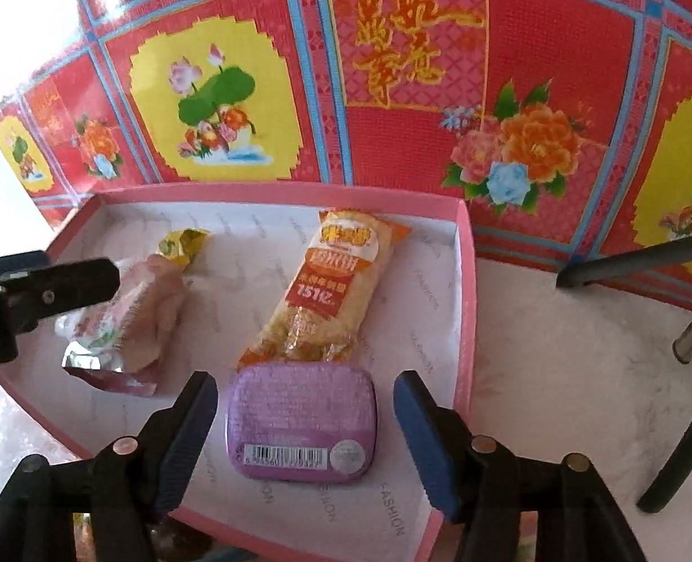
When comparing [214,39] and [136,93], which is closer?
[214,39]

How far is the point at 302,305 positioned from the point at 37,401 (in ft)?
0.60

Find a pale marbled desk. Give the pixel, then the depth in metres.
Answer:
[559, 358], 0.147 metres

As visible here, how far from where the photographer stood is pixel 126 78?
15.7cm

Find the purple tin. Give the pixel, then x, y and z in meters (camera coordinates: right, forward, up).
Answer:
[299, 425], at (-0.016, 0.119, -0.053)

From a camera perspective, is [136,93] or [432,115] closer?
[432,115]

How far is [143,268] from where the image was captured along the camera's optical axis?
0.16 metres

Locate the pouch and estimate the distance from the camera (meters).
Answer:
[132,321], 0.136 meters

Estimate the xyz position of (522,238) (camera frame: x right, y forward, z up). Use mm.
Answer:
(100, 175, 24)

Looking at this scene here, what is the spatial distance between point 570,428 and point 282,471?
128 millimetres

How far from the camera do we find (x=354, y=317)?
0.15 meters

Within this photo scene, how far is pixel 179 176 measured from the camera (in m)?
0.22

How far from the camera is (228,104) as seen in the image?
0.537ft

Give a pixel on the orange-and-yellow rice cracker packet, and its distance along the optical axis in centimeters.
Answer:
[332, 293], 15.3 centimeters

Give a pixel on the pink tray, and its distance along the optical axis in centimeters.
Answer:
(466,304), 13.5 centimeters

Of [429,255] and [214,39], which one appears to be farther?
[429,255]

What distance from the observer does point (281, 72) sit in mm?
143

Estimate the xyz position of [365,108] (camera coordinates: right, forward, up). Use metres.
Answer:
(0.011, 0.148, 0.081)

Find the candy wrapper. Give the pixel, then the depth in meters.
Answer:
[179,245], 0.188 meters

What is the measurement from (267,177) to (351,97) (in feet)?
0.25

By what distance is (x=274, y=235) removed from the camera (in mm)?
210

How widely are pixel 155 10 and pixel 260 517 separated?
248 mm

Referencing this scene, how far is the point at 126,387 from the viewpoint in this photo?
0.15m
